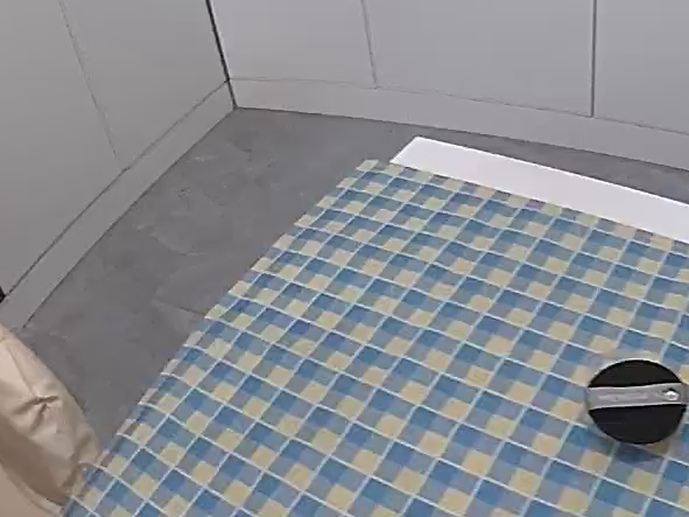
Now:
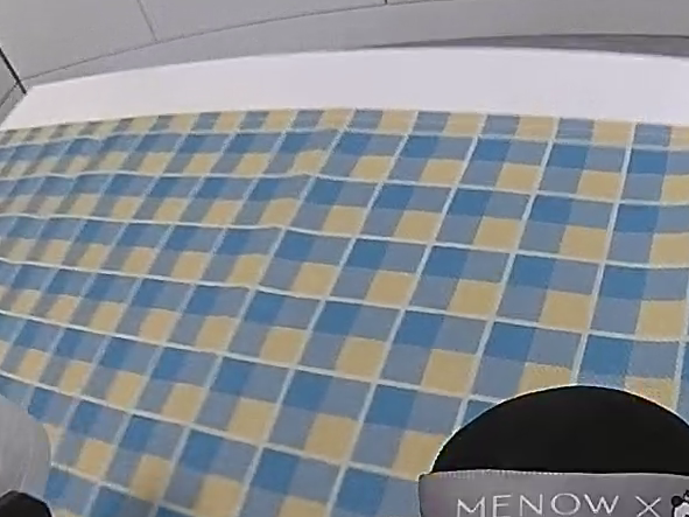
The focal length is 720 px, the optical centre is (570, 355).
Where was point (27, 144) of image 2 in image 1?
[432, 186]
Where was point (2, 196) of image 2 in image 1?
[422, 220]
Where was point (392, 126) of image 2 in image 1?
out of view
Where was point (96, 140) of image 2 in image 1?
[508, 207]
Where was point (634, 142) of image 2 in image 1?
out of view
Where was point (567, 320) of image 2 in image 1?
out of view
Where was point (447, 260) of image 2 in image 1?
out of view
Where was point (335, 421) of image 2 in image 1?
out of view
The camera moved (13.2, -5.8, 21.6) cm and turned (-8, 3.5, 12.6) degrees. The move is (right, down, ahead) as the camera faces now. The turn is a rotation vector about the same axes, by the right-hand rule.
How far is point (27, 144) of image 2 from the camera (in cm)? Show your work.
Same point in image 1: (432, 186)
Lens distortion: too large to triangulate
Depth ~ 31.1 cm
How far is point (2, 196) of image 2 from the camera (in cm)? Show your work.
Same point in image 1: (422, 220)
Lens distortion: too large to triangulate
Depth ~ 28.8 cm
